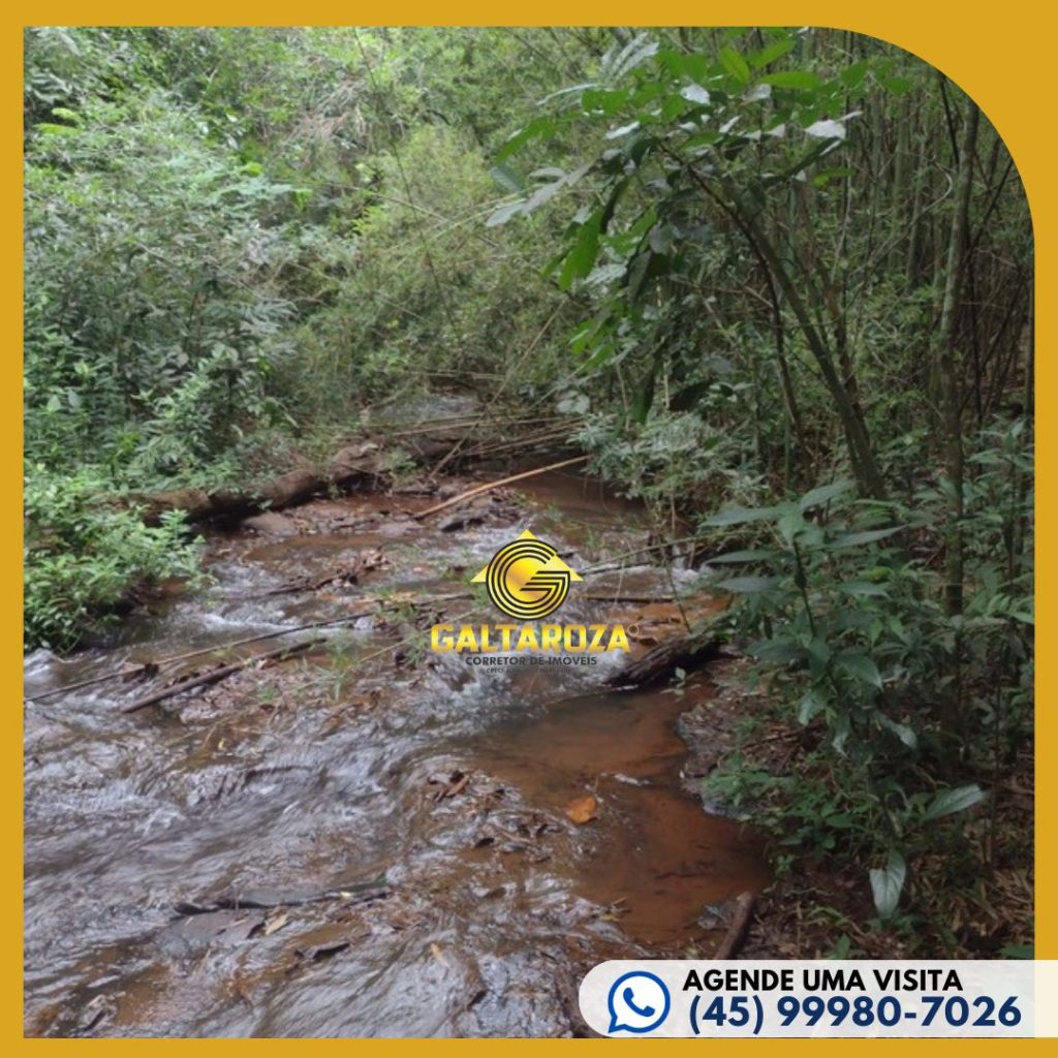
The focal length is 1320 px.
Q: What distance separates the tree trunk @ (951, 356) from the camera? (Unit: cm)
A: about 476cm
